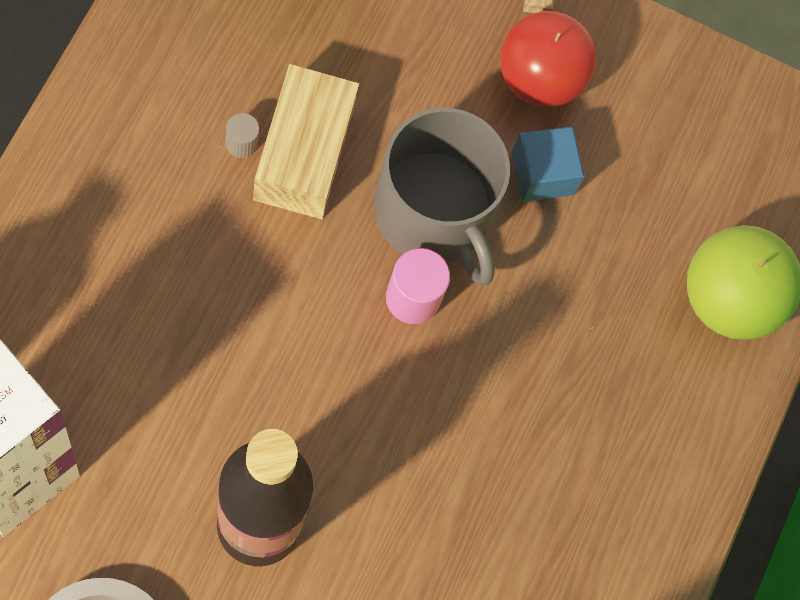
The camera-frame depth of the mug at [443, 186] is 1.38 meters.
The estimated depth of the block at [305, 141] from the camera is 1.33 meters.
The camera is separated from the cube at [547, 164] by 1.35 meters.
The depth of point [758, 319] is 1.31 meters.
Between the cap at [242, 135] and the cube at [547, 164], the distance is 0.23 meters.
